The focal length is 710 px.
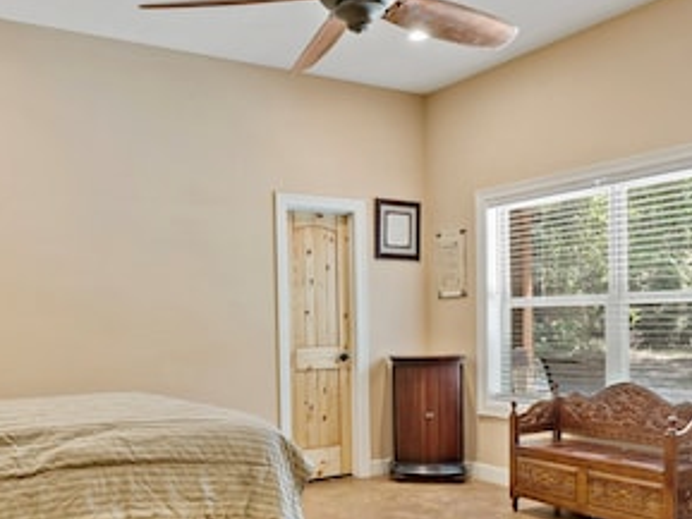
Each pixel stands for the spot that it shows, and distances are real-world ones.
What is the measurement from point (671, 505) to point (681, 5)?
2.71 meters

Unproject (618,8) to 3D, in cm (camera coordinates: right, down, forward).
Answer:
(153, -142, 460)

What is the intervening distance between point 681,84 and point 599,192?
75cm

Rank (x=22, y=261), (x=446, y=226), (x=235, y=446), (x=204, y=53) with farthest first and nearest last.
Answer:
(x=446, y=226), (x=204, y=53), (x=22, y=261), (x=235, y=446)

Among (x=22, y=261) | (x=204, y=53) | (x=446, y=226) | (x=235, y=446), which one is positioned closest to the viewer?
(x=235, y=446)

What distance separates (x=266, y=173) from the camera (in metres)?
5.10

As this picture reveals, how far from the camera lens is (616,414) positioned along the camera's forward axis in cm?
439

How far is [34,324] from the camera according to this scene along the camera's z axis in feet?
13.2

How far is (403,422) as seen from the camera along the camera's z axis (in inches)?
210

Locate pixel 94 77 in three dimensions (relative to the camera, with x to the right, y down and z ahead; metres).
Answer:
(-1.57, -1.11, 4.40)

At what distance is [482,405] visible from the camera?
5399 millimetres

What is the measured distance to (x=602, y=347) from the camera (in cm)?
477

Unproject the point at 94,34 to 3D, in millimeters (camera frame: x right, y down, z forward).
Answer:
(-1562, -1370, 4404)

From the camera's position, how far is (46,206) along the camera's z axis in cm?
414

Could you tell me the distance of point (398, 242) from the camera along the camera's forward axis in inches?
227

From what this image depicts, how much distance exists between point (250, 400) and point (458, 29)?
2.76m

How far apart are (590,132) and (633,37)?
57 cm

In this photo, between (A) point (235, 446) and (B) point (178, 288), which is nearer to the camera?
(A) point (235, 446)

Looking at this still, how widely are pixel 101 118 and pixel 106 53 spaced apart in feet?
1.33

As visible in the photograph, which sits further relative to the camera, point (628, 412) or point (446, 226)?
point (446, 226)

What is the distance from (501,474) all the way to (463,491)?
1.19ft

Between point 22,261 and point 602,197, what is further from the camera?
point 602,197

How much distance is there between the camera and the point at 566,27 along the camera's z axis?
190 inches
